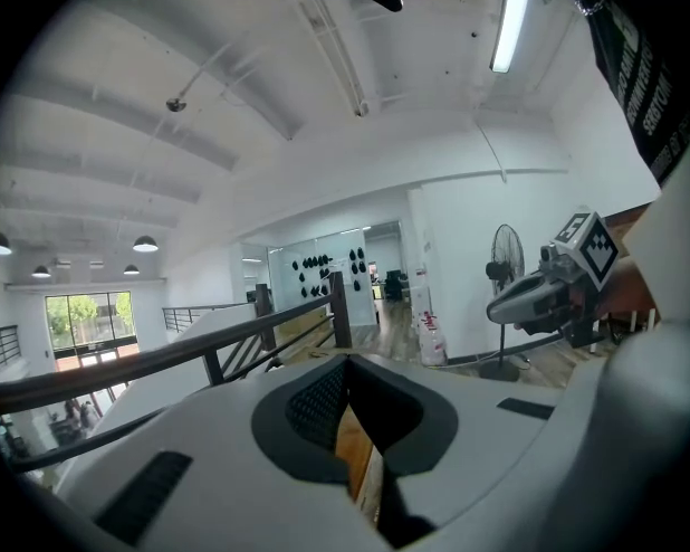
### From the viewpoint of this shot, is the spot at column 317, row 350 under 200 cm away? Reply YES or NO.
YES

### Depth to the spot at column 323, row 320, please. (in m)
about 1.655 m

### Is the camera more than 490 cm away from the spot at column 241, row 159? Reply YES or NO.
NO

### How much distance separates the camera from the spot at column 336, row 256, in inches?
about 162.5 in

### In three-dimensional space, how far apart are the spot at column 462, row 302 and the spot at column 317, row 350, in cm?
about 159.0 cm

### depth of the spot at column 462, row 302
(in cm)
about 162.6 cm

